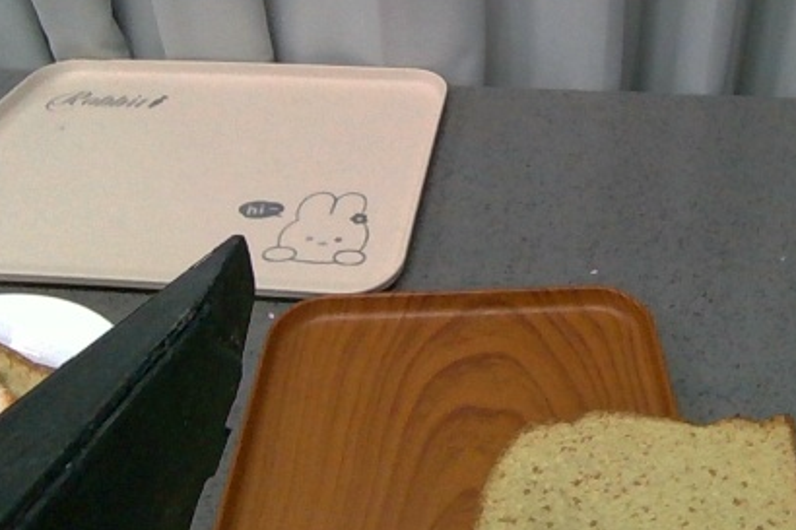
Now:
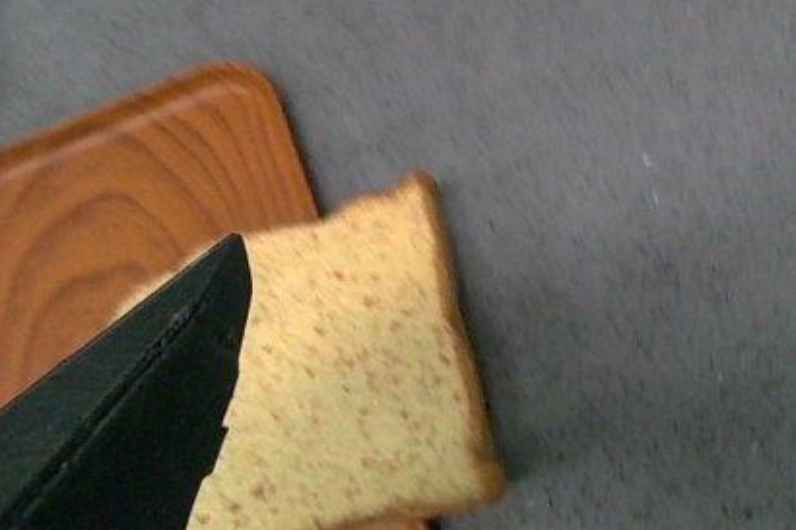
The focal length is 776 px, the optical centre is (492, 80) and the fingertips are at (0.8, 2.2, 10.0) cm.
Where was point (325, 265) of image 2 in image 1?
[701, 459]
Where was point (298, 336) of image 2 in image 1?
[673, 508]
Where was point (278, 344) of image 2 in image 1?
[655, 508]
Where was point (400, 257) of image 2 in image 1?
[768, 475]
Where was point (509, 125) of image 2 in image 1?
out of view
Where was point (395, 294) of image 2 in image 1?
[761, 503]
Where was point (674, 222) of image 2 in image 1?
out of view
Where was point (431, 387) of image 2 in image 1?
out of view
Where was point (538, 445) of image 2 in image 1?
out of view
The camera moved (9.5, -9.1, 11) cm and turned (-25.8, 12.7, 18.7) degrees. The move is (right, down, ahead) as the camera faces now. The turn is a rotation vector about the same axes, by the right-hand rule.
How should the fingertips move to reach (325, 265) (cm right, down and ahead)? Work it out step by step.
In image 1: (701, 459)
Lens distortion: small
Corrected for the turn = (701, 459) rotated by (25.8, -12.7, -18.7) degrees = (557, 33)
Parallax in x = 557 - 325 = 232 px
Pixels from centre = 557 - 492 = 65 px
Depth = (focal length * move right - pixels from centre * move ahead) / parallax = (776 * 9.5 - 65 * 11) / 232 = (7372 - 715) / 232 = 6657 / 232 = 28.7 cm
Right of the camera = (x - centre x) * depth / focal length = (325 - 492) * 28.7 / 776 = -6.2 cm
Down from the camera = (y - centre y) * depth / focal length = (265 - 80) * 28.7 / 776 = 6.8 cm
From the fingertips = (right, down, depth) - fingertips = (-6.2, 6.8, 28.7) - (0.8, 2.2, 10.0) = (-7.0, 4.6, 18.7) cm
Would the fingertips close on that exact spot? no
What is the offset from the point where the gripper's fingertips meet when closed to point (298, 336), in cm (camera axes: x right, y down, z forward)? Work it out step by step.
In image 1: (673, 508)
Lens distortion: small
Corrected for the turn = (673, 508) rotated by (25.8, -12.7, -18.7) degrees = (544, 78)
Parallax in y = 78 - 336 = -258 px
Pixels from centre = 78 - 80 = -2 px
Depth = (focal length * move down - pixels from centre * move ahead) / parallax = (776 * (-9.1) - (-2) * 11) / (-258) = (-7061.6 - (-22)) / (-258) = -7039.6 / (-258) = 27.3 cm
Right of the camera = (x - centre x) * depth / focal length = (298 - 492) * 27.3 / 776 = -6.8 cm
Down from the camera = (y - centre y) * depth / focal length = (336 - 80) * 27.3 / 776 = 9.0 cm
From the fingertips = (right, down, depth) - fingertips = (-6.8, 9.0, 27.3) - (0.8, 2.2, 10.0) = (-7.6, 6.8, 17.3) cm
Would the fingertips close on that exact spot? no
